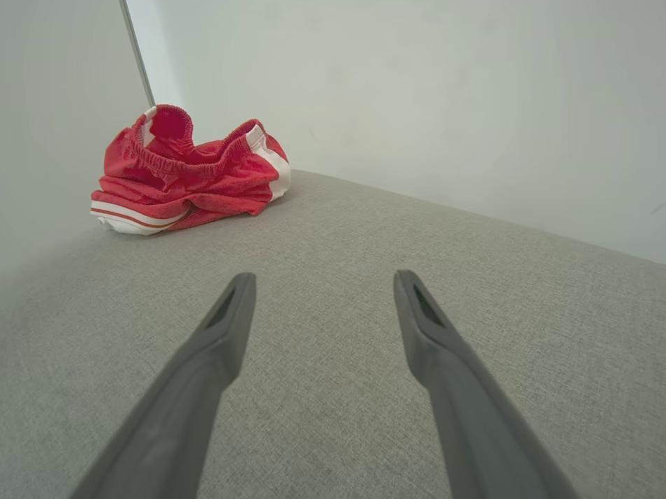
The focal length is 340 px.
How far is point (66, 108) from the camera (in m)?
0.804
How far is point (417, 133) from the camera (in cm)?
57.6
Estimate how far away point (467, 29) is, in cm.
46.3
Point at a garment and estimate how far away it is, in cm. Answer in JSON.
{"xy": [189, 170], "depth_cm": 35.2}
